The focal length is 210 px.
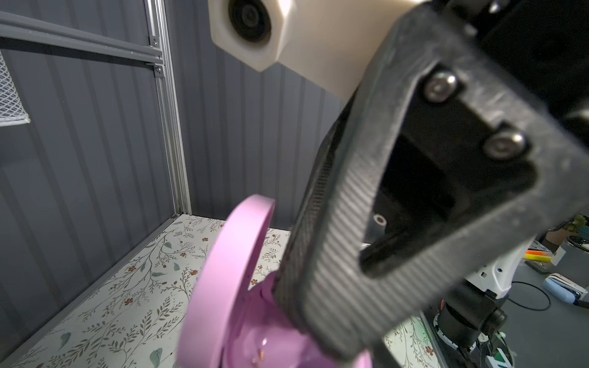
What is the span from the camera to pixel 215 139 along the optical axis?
0.657 m

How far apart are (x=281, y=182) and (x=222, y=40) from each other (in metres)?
0.604

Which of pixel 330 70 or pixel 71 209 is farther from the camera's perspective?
pixel 71 209

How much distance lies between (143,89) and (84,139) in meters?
0.196

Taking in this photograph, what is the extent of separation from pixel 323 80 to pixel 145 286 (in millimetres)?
568

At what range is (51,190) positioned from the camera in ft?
1.239

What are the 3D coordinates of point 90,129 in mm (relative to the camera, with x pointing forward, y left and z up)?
(431, 426, 105)

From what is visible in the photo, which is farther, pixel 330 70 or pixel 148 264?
pixel 148 264

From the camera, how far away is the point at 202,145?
671 mm

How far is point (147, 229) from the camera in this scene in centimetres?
62.2

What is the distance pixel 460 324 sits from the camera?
0.380 metres

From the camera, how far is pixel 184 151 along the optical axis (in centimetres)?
68.8

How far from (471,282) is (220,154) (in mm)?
677

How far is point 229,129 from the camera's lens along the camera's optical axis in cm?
63.8

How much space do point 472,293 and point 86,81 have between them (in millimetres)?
808

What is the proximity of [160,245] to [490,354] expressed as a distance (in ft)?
2.596

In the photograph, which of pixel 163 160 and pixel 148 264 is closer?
pixel 148 264

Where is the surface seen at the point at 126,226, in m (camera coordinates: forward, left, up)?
(0.548, 0.445, -0.108)

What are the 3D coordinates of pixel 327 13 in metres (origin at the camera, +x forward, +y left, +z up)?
(0.074, -0.012, 0.057)

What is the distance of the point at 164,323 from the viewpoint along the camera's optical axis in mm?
399

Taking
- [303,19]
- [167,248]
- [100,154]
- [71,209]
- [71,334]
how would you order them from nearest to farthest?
[303,19]
[71,334]
[71,209]
[100,154]
[167,248]

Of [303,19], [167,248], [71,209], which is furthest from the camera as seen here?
[167,248]

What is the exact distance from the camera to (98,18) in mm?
417
